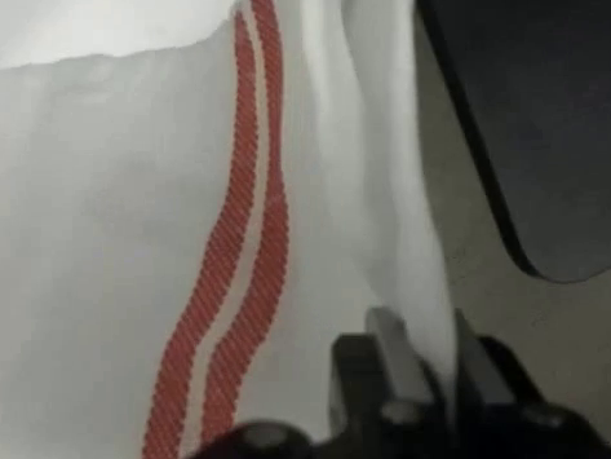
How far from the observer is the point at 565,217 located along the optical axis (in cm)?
37.5

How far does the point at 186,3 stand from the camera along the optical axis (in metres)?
0.39

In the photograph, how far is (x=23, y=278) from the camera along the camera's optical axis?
361mm

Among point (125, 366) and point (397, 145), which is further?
point (125, 366)

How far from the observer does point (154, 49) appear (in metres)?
0.38

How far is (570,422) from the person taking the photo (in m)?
0.13

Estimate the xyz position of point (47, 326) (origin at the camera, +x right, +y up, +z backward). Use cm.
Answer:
(-10.1, -3.8, -36.3)

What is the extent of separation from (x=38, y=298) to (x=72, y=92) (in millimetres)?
82

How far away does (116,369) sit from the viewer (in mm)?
369

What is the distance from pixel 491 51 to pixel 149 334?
0.562 feet

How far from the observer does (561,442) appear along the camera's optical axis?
4.97 inches

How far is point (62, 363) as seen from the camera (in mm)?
366

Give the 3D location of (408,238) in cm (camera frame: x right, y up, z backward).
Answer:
(1.8, -0.2, -17.0)

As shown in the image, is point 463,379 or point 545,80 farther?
point 545,80

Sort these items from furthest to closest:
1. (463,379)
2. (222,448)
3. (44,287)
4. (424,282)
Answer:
(44,287), (424,282), (463,379), (222,448)

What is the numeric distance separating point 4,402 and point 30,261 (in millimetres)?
57

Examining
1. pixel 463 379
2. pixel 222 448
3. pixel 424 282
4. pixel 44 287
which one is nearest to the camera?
pixel 222 448

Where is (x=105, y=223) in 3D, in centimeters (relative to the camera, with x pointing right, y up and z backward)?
(-7.8, 0.2, -36.6)

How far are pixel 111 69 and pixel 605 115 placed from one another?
0.19 metres

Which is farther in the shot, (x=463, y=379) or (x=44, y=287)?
(x=44, y=287)

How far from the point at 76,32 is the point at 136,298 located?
0.357 ft

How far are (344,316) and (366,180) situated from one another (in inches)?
1.13

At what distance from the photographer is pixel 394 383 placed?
14.5 cm
